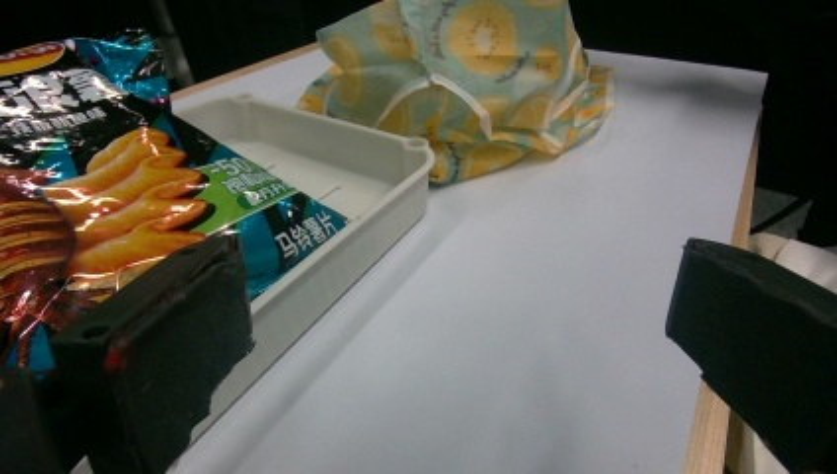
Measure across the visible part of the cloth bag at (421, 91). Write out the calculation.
Actual size ≈ 29.0 cm
Edge pixels: (304, 91), (610, 91)
Size in the image = 610 − 304 = 306 px
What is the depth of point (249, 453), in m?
0.164
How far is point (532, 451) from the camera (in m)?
0.162
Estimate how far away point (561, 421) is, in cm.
17.1
